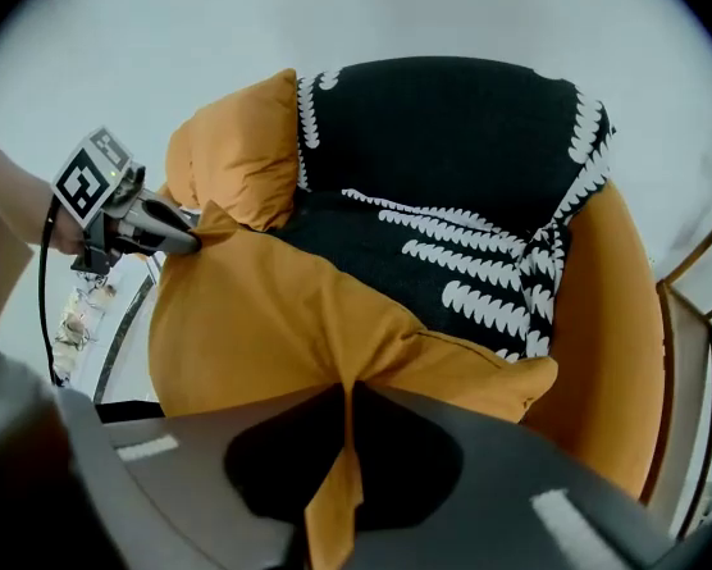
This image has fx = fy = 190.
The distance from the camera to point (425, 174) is 34 cm.
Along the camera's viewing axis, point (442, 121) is 26 cm out.
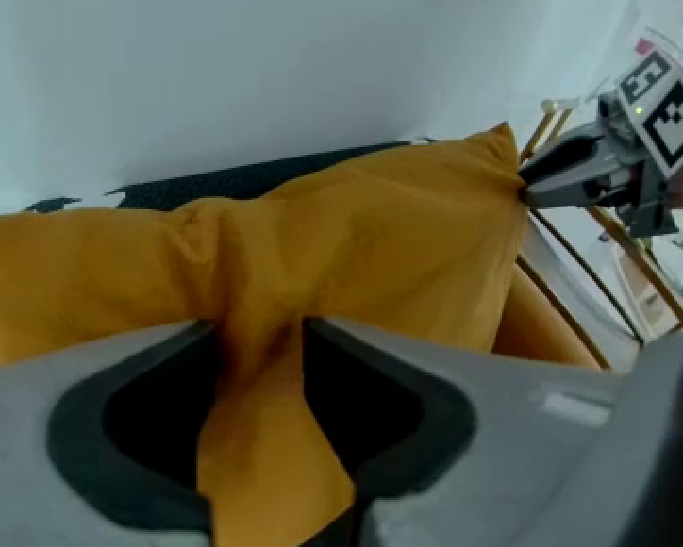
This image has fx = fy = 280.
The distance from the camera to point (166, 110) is 14 cm.
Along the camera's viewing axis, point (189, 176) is 20 cm out.
